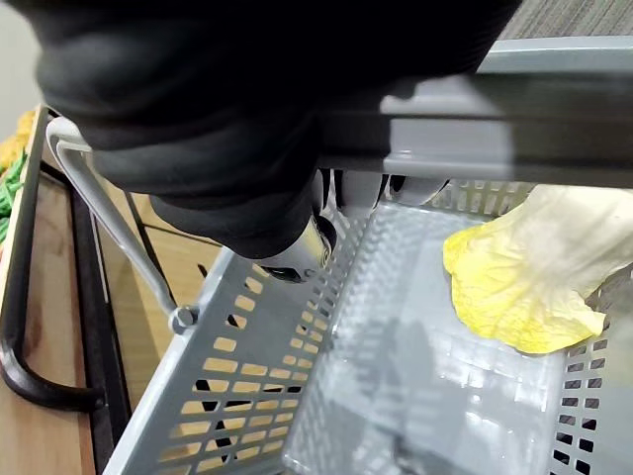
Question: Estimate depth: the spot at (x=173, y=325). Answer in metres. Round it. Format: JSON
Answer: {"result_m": 0.17}

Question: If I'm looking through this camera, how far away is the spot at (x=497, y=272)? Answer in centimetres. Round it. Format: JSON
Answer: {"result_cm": 26}

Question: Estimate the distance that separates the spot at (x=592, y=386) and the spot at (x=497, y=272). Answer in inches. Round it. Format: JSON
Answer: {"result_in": 4}

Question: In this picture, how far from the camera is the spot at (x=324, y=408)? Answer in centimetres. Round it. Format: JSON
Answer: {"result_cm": 29}

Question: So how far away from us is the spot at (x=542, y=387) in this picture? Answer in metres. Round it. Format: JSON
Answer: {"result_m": 0.24}

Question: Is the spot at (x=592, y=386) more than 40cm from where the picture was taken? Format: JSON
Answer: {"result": false}

